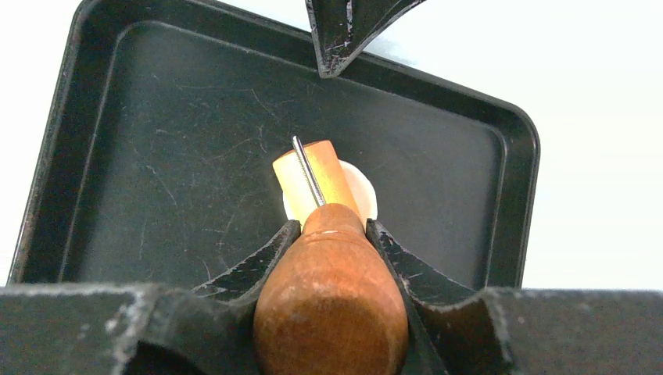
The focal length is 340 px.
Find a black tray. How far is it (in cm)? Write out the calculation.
Location: (189, 90)
Edges: (44, 139), (538, 154)
Apparent size = sqrt((538 - 44)^2 + (154 - 139)^2) = 494 px
Actual size ≈ 34.7 cm
Distance from the camera = focal length * actual size / apparent size = 340 * 34.7 / 494 = 23.9 cm
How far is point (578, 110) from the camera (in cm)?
33.3
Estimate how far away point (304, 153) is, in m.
0.20
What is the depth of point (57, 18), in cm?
20.3
